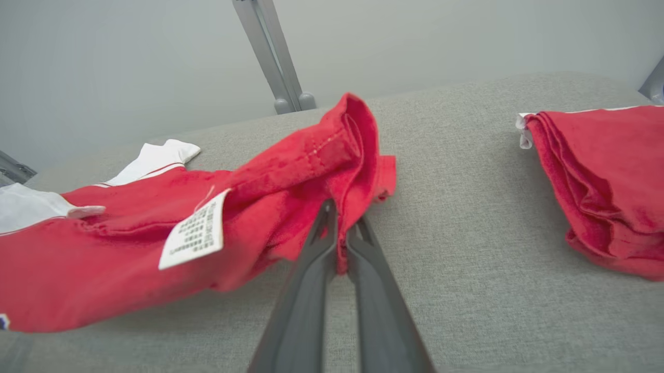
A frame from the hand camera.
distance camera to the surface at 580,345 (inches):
6.3
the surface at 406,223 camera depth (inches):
9.2
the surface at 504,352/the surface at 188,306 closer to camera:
surface at 504,352
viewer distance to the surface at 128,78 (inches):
24.8
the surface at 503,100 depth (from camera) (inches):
12.7
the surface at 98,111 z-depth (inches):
27.5
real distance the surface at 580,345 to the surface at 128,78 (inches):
35.9
